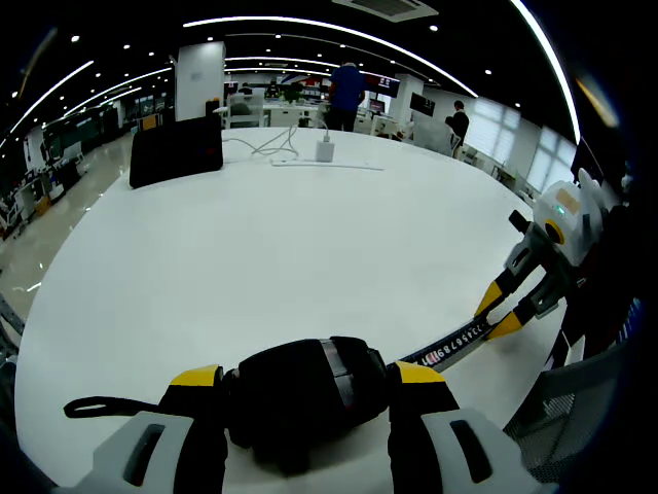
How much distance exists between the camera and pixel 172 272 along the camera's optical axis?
19.9cm

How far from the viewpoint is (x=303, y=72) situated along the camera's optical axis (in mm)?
4635

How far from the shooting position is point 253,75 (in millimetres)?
4416

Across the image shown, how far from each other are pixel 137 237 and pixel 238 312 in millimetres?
205

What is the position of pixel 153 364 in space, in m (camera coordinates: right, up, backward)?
(-0.132, -0.086, -0.125)

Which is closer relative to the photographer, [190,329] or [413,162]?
[190,329]

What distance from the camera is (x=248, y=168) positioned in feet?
1.421

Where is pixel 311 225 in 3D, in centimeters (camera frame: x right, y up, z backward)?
(-0.8, 4.4, -29.0)

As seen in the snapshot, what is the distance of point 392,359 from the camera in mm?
163

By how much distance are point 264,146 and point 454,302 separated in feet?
2.033

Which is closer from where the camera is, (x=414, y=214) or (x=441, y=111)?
(x=414, y=214)

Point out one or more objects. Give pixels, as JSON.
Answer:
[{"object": "black rounded tape measure case", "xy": [306, 395]}]

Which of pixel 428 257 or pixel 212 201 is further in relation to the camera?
pixel 212 201

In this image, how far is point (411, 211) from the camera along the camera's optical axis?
372 mm

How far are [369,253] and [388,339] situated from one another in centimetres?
11.4

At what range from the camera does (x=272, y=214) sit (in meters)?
0.300

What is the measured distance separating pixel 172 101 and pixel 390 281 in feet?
20.207

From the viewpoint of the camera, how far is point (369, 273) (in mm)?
237
